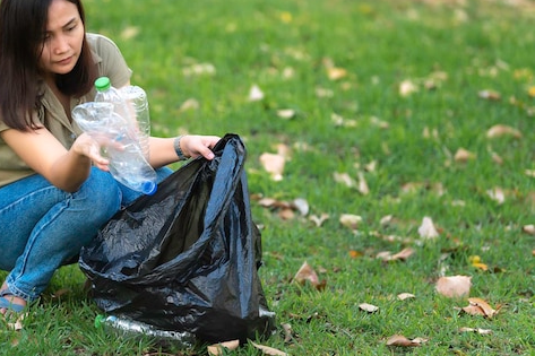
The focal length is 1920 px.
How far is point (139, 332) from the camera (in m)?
5.805
